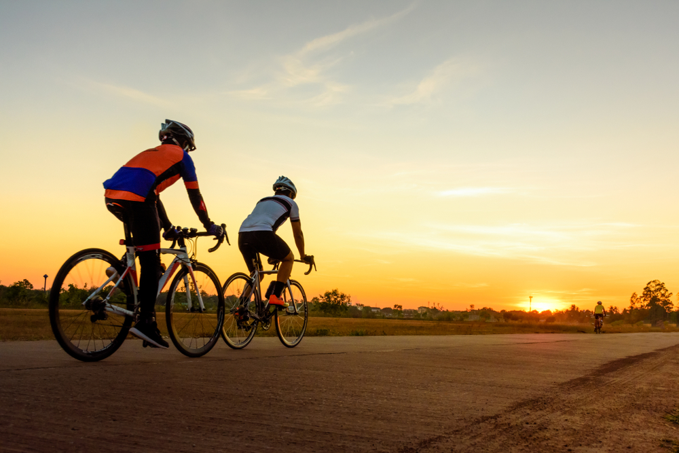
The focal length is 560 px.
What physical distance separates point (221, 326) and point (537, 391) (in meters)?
3.71

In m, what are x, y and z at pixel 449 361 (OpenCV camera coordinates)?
(1.33, 1.63, 6.80)

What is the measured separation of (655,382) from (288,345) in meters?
4.58

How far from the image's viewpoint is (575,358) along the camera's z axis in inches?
326

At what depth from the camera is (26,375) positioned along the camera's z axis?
392cm

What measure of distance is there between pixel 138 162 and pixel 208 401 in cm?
281

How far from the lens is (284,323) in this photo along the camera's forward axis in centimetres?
817

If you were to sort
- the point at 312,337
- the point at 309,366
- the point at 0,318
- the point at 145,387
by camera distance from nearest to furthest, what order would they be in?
the point at 145,387
the point at 309,366
the point at 312,337
the point at 0,318

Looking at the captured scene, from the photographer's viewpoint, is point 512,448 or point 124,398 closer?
point 512,448

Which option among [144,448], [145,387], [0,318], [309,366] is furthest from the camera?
[0,318]

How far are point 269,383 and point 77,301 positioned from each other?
2.02 meters

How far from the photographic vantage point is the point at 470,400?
156 inches

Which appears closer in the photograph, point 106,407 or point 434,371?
point 106,407

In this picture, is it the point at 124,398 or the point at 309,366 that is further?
the point at 309,366

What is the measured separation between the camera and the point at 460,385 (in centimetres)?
474

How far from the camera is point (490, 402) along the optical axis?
3.91 metres

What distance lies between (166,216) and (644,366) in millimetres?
6541

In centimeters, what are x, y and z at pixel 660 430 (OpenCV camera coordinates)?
(184, 117, 324)

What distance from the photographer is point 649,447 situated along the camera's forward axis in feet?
9.25

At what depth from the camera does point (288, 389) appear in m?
3.97

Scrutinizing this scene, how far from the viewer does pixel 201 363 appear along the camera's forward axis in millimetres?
5219

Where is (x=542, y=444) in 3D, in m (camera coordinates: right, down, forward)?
(0.99, 1.06, 2.75)

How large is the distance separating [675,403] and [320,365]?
121 inches
